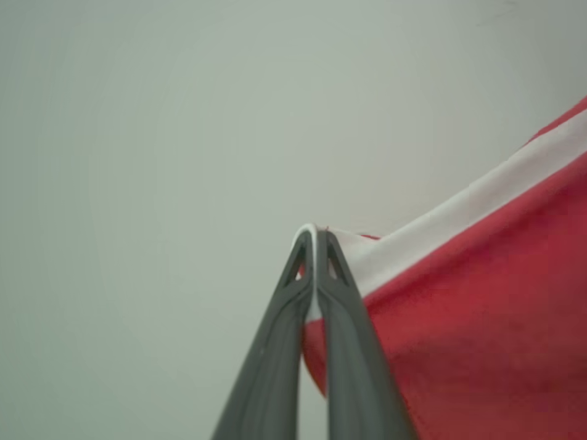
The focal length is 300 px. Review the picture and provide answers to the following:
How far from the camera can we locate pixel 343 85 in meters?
0.476

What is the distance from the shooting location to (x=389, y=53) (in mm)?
483

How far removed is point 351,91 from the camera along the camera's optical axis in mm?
477

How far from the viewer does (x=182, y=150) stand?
44.8 centimetres

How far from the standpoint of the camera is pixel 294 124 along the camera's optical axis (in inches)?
18.30

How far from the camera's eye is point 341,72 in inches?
18.81

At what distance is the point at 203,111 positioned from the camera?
45.7 centimetres

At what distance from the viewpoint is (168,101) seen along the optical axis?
0.456m

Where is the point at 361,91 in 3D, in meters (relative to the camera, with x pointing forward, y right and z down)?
(0.478, 0.107, -0.204)

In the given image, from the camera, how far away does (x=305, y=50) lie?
18.86 inches

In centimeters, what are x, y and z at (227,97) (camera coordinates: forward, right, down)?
(46.2, -9.8, -18.3)

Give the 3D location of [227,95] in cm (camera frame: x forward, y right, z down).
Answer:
(46.2, -9.7, -18.5)
